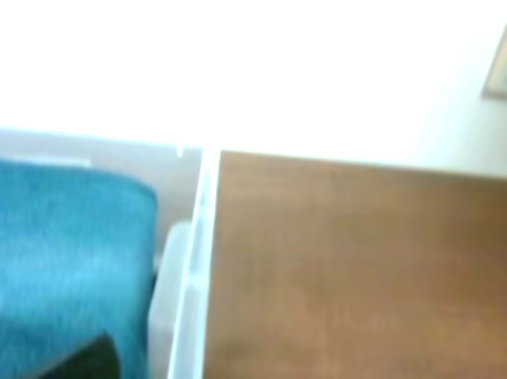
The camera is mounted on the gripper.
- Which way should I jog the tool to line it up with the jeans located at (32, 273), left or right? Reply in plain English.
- Left, no doubt.
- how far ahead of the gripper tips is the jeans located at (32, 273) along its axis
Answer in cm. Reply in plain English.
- 8.6 cm.
